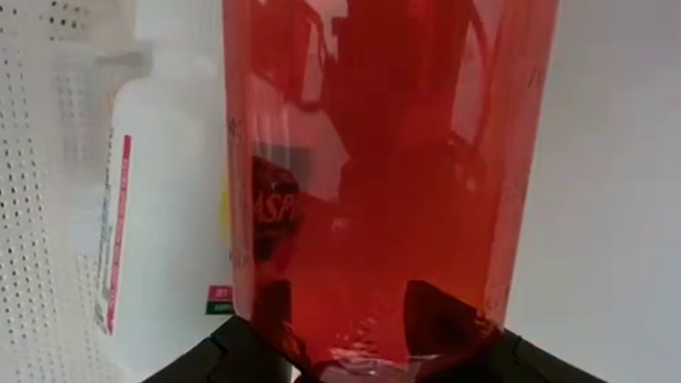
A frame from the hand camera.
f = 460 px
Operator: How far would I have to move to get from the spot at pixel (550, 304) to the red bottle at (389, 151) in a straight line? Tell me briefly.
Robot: The distance is about 3.9 inches.
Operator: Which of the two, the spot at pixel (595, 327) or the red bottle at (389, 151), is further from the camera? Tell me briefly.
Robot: The spot at pixel (595, 327) is further away.
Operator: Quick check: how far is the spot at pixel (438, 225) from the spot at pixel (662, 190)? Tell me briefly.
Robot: I get 3.4 inches.
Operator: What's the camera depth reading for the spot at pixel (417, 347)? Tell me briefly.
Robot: Maybe 2.6 inches.
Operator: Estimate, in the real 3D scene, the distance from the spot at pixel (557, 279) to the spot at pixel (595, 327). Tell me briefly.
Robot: It comes to 0.7 inches.
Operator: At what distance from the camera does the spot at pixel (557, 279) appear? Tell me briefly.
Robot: Around 5.2 inches.
